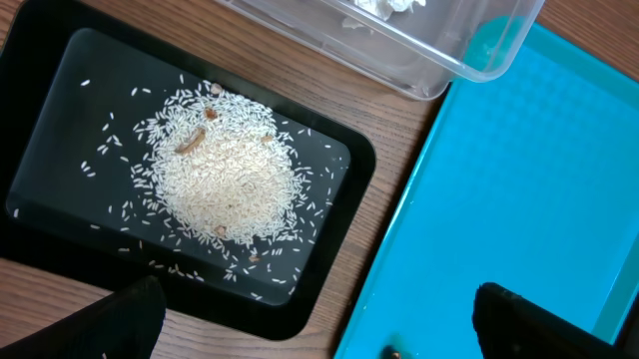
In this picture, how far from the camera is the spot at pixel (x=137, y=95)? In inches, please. 10.3 inches.
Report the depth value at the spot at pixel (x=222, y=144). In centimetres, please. 27.5 centimetres.
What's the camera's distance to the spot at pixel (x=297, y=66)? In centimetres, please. 28.3 centimetres.
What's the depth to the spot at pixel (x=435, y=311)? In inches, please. 13.0 inches.
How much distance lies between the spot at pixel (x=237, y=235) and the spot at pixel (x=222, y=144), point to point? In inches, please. 3.2 inches.
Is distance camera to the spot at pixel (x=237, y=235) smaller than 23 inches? Yep.
